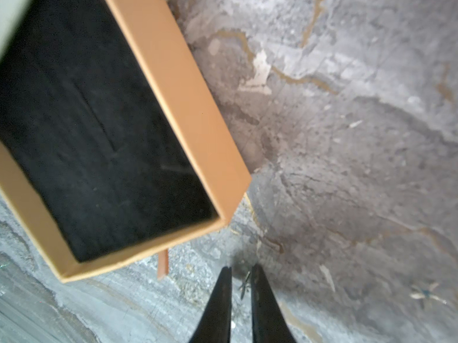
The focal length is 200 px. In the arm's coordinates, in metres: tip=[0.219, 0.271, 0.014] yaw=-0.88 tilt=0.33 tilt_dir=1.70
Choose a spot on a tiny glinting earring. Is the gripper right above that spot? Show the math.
Tiny glinting earring: at (244, 284)
Going straight down, the gripper lands at: (246, 272)
Offset right in the picture ≈ -0.001 m
Offset up in the picture ≈ -0.008 m
Picture right, in the arm's axes = (cos(yaw), sin(yaw)) = (cos(-0.88), sin(-0.88)) = (0.637, -0.771)
Picture up, in the arm's axes = (-sin(yaw), cos(yaw)) = (0.771, 0.637)
Move = offset right × picture right + offset up × picture up = -0.001 × (0.637, -0.771) + (-0.008) × (0.771, 0.637) = (-0.007, -0.004) m
New position = tip + move = (0.219, 0.271) + (-0.007, -0.004) = (0.212, 0.267) m
Distance to move = √((-0.007)² + (-0.004)²) = 0.008 m
Lined up (within 0.02 m)? 0.008 < 0.02, so yes
